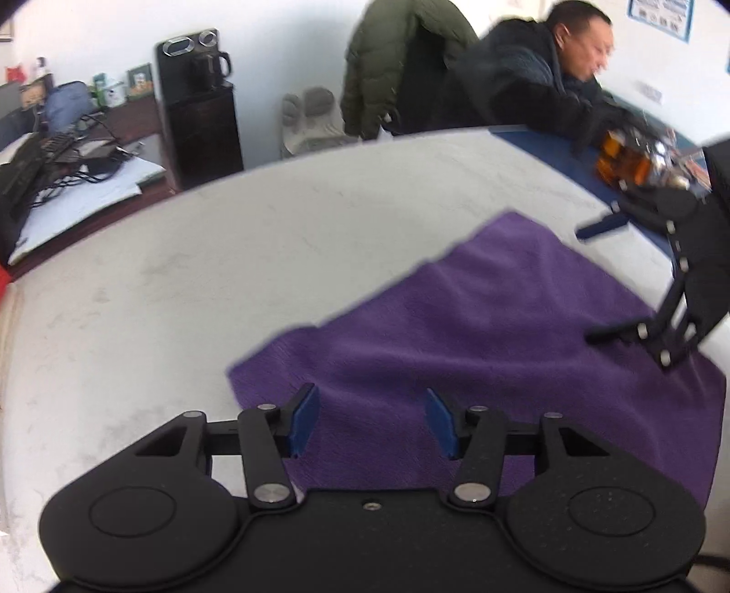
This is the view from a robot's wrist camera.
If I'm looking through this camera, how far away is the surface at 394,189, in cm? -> about 34.5 cm
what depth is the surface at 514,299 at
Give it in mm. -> about 240 mm
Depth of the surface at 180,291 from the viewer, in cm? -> about 23.9 cm
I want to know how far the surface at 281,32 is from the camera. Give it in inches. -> about 48.5 in
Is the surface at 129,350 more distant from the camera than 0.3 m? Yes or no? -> no
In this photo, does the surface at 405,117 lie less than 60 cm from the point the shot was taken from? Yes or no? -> no
